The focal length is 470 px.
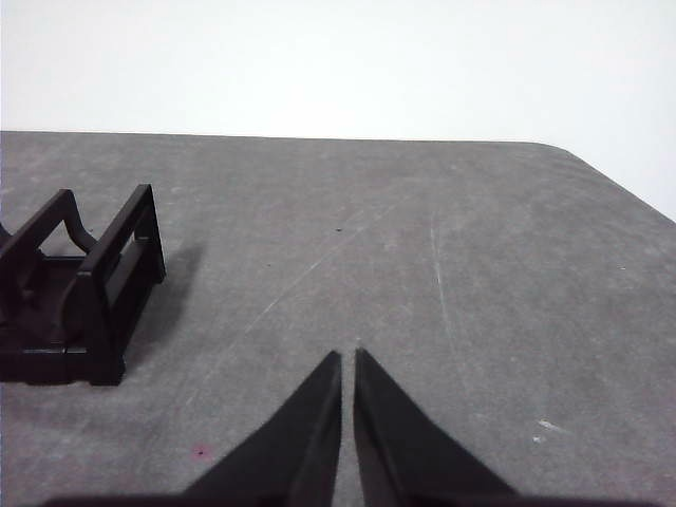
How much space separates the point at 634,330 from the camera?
0.354m

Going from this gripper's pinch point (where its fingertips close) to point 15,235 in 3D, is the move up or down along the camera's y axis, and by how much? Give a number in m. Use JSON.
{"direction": "up", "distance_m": 0.039}

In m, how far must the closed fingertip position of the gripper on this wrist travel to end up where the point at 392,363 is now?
0.193

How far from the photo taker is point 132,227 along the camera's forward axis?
0.305 metres

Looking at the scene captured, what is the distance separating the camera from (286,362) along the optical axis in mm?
303

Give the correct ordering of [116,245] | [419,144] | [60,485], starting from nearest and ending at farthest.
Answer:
1. [60,485]
2. [116,245]
3. [419,144]

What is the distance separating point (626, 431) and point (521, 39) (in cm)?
57.3

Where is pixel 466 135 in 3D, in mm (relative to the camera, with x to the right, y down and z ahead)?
(184, -179, 734)

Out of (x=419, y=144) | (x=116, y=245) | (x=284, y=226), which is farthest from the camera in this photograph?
(x=419, y=144)

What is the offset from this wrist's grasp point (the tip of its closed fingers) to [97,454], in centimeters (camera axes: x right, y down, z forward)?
(-12.6, 7.2, 11.8)

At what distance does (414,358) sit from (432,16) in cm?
51.8

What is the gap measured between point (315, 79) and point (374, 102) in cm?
9.2

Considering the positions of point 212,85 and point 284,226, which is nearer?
point 284,226

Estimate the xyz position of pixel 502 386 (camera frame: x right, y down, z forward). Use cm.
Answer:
(9.7, 8.3, 29.7)

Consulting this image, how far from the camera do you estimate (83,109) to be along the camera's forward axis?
2.179 feet

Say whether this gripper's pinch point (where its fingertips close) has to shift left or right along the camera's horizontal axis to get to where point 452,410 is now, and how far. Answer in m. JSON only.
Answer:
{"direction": "right", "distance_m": 0.061}

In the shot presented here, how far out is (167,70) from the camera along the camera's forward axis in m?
0.651

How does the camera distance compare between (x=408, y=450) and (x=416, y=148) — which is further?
(x=416, y=148)

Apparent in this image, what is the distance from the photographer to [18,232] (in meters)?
0.273

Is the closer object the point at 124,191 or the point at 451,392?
the point at 451,392

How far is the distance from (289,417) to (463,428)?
0.682ft

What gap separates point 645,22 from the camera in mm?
673

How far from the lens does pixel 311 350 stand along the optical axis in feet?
1.034

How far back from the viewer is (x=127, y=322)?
0.992ft

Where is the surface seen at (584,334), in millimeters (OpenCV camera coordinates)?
(172, 60, 346)

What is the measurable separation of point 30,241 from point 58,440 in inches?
4.49

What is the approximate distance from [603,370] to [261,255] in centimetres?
27.3
